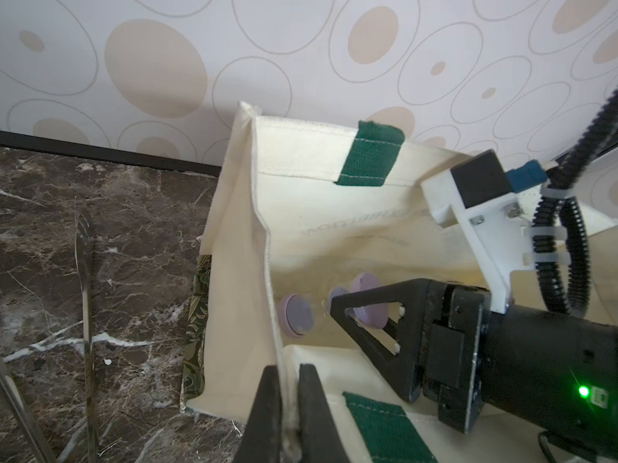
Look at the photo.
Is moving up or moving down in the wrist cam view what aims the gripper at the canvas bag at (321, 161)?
up
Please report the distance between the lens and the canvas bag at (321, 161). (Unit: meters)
0.155
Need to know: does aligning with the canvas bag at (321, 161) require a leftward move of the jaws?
no
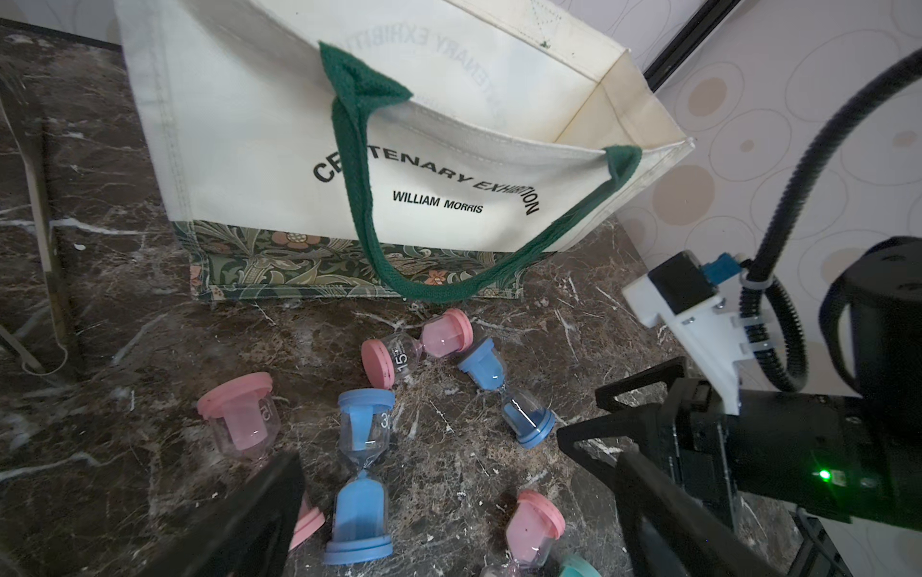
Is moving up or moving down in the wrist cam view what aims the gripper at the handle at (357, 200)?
up
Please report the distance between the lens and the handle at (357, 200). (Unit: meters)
0.164
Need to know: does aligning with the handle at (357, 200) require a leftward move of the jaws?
yes
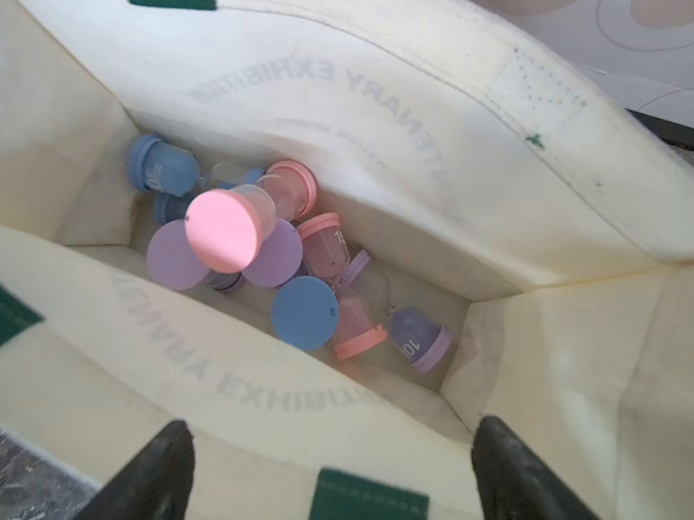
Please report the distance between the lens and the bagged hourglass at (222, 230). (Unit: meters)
0.192
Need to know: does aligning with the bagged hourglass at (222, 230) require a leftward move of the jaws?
yes
